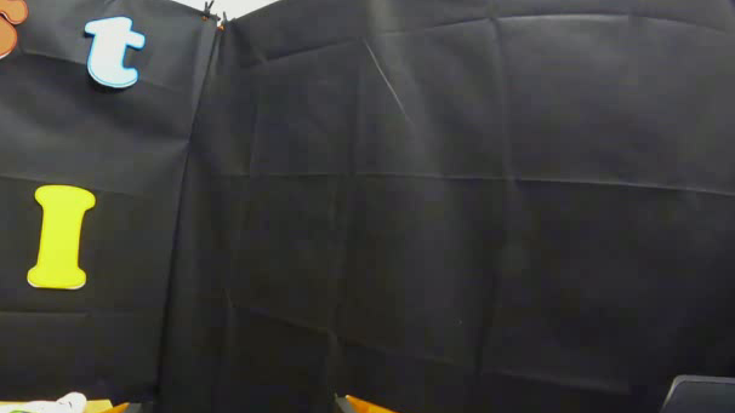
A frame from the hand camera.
For pixel (500, 339) versus pixel (419, 10), closer to the camera is pixel (500, 339).
The vector from pixel (419, 10) to pixel (322, 154) has a length of 42.9 centimetres.
From the viewpoint of this photo, pixel (221, 131) is 104.3 centimetres away.
The difference in camera distance, pixel (143, 234) minus pixel (397, 145), is 22.0 centimetres.
In this image, the depth of pixel (493, 75) is roughly 65.4 centimetres.
The scene depth at pixel (322, 154) is 83.7 centimetres.
